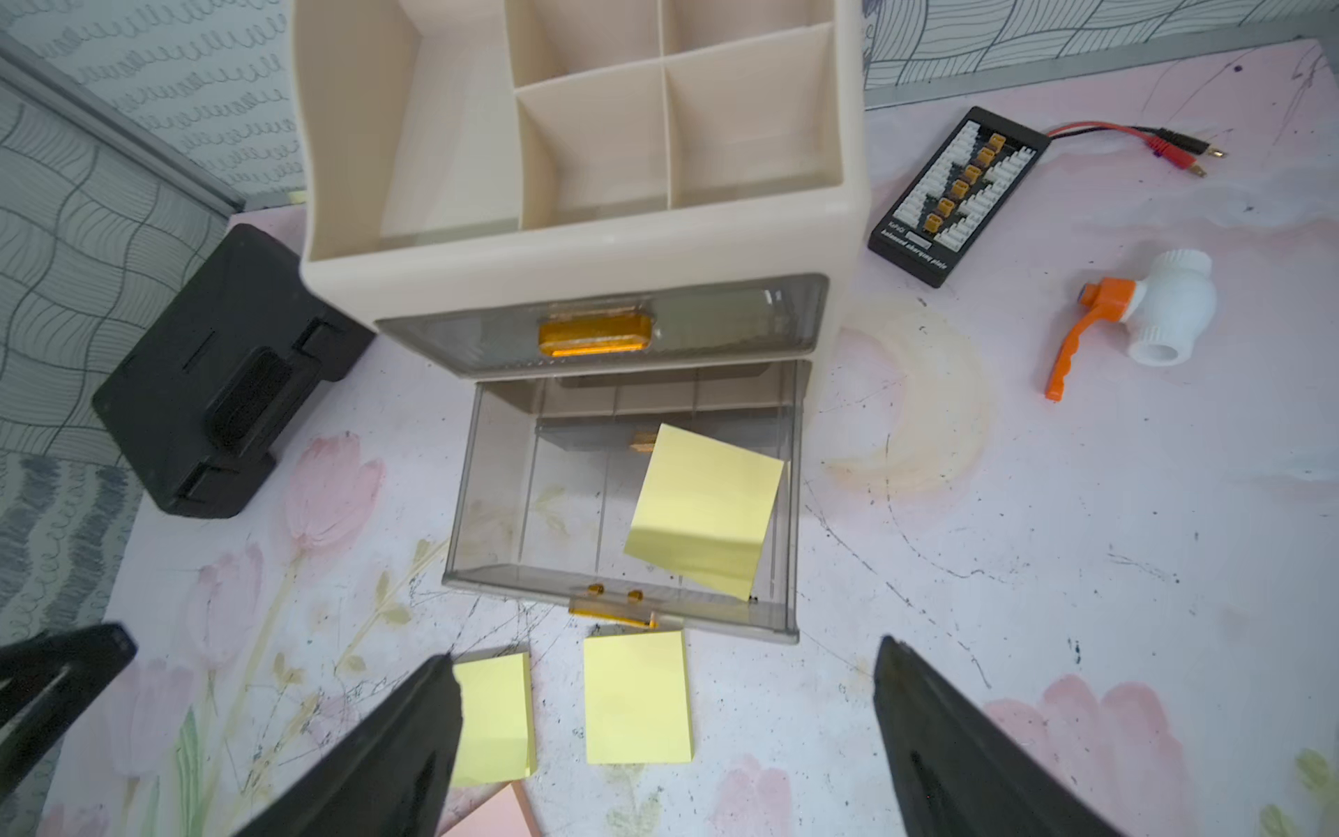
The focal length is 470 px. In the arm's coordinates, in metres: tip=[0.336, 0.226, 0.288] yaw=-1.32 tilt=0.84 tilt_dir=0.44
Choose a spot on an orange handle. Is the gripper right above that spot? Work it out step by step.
Orange handle: at (1112, 299)
Going straight down, the gripper lands at: (742, 619)
Gap right in the picture ≈ 0.268 m
Gap up in the picture ≈ 0.198 m
Picture right, in the arm's axes = (cos(yaw), sin(yaw)) = (cos(-1.32), sin(-1.32)) = (0.248, -0.969)
Picture up, in the arm's axes = (-sin(yaw), cos(yaw)) = (0.969, 0.248)
Move = gap right × picture right + gap up × picture up = 0.268 × (0.248, -0.969) + 0.198 × (0.969, 0.248) = (0.258, -0.211) m
New position = tip + move = (0.336, 0.226) + (0.258, -0.211) = (0.594, 0.015) m
Distance to move = √(0.258² + (-0.211)²) = 0.333 m
Lined up (within 0.02 m)? 0.333 ≥ 0.02, so no
